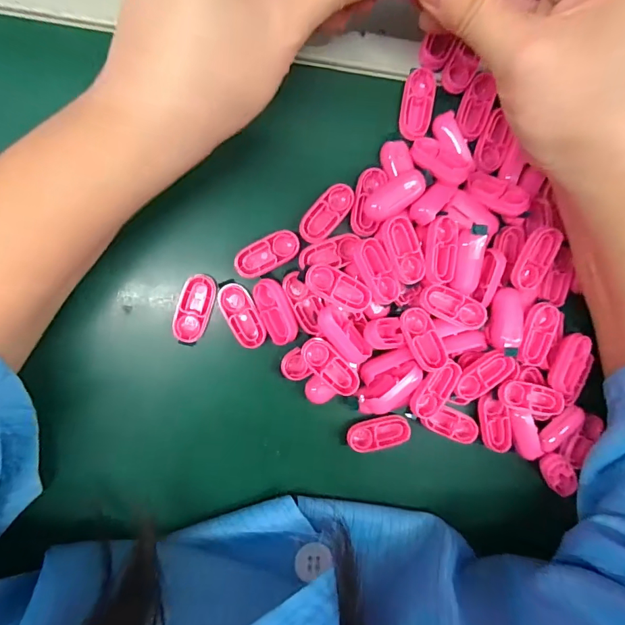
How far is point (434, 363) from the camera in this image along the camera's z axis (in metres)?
0.213

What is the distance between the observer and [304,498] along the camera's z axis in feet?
0.746

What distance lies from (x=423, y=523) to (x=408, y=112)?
0.726 feet

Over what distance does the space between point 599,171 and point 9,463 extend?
0.929ft

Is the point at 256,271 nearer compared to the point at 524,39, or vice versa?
the point at 524,39

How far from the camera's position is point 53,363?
0.234m

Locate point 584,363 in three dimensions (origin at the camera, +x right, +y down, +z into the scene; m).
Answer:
(0.151, 0.029, 0.233)

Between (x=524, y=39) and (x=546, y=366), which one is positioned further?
(x=546, y=366)

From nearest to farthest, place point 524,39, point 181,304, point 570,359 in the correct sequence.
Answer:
point 524,39 < point 181,304 < point 570,359

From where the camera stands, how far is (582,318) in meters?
0.237

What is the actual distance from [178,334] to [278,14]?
140 mm

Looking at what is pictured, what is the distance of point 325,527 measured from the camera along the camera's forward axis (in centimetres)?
22.2

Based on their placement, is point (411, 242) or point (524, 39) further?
point (411, 242)

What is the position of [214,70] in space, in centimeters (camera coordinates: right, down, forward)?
(-3.2, -7.9, 13.8)

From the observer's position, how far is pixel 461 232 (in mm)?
213

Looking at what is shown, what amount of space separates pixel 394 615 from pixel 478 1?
26.3cm

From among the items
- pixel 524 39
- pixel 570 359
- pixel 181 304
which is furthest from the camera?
pixel 570 359

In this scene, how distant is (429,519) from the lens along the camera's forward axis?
234 mm

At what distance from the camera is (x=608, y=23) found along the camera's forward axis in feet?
0.473

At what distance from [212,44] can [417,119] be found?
121 mm

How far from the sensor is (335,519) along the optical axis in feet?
0.737

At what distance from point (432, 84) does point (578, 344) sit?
159 mm

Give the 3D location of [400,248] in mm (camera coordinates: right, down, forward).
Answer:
(44, -32, 212)
